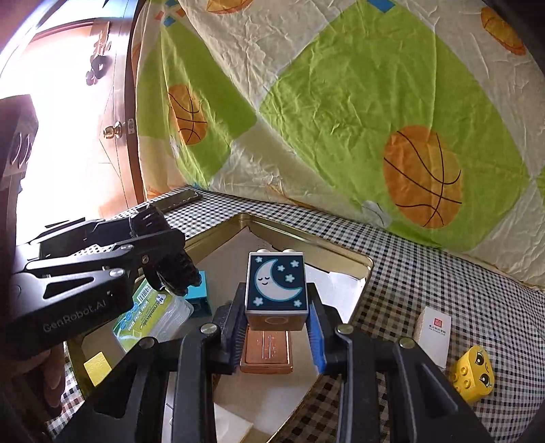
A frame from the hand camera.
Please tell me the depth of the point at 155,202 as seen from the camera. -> ~0.442 m
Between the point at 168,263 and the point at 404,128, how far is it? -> ~0.337 m
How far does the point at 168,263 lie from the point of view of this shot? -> ~0.132 m
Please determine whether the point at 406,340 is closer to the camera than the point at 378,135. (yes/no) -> yes
